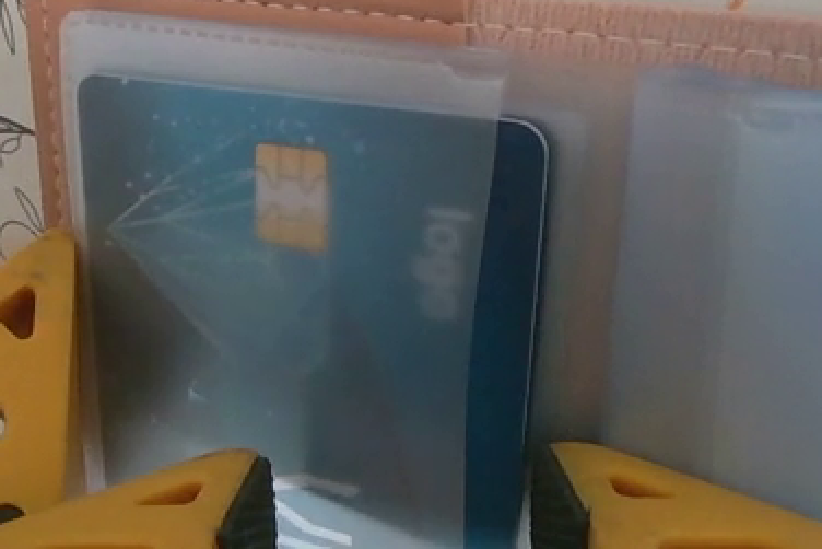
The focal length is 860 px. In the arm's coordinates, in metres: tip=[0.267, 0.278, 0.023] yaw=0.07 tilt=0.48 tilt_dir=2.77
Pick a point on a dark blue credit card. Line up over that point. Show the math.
Dark blue credit card: pixel (398, 246)
Where the gripper would land: (418, 472)
Offset right in the picture ≈ -0.002 m
Offset up in the picture ≈ 0.026 m
Picture right, in the arm's axes = (cos(yaw), sin(yaw)) = (cos(0.07), sin(0.07)) = (0.998, 0.070)
Picture up, in the arm's axes = (-sin(yaw), cos(yaw)) = (-0.070, 0.998)
Move = offset right × picture right + offset up × picture up = -0.002 × (0.998, 0.070) + 0.026 × (-0.070, 0.998) = (-0.004, 0.026) m
New position = tip + move = (0.267, 0.278) + (-0.004, 0.026) = (0.263, 0.304) m
Distance to move = √((-0.004)² + 0.026²) = 0.026 m
Already lined up (within 0.02 m)? 0.026 ≥ 0.02, so no
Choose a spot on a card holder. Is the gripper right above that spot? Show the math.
Card holder: pixel (248, 3)
Where the gripper would land: (418, 472)
Offset right in the picture ≈ -0.023 m
Offset up in the picture ≈ 0.051 m
Picture right, in the arm's axes = (cos(yaw), sin(yaw)) = (cos(0.07), sin(0.07)) = (0.998, 0.070)
Picture up, in the arm's axes = (-sin(yaw), cos(yaw)) = (-0.070, 0.998)
Move = offset right × picture right + offset up × picture up = -0.023 × (0.998, 0.070) + 0.051 × (-0.070, 0.998) = (-0.027, 0.049) m
New position = tip + move = (0.267, 0.278) + (-0.027, 0.049) = (0.240, 0.327) m
Distance to move = √((-0.027)² + 0.049²) = 0.056 m
Lined up (within 0.02 m)? 0.056 ≥ 0.02, so no
